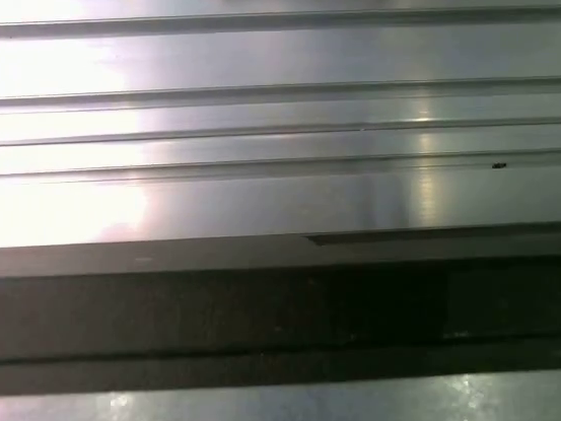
From the viewpoint of this photo, the surface at (x=289, y=36) is 218 mm away.
The surface at (x=169, y=62) and the surface at (x=289, y=36) sit about 66 mm from each other.
distance from the surface at (x=536, y=82) to the surface at (x=280, y=196) is roughly 157 mm
The estimated distance from the surface at (x=178, y=151) to the surface at (x=289, y=58) is 79 mm.
The distance from the camera to the surface at (x=289, y=58) is 219 mm.
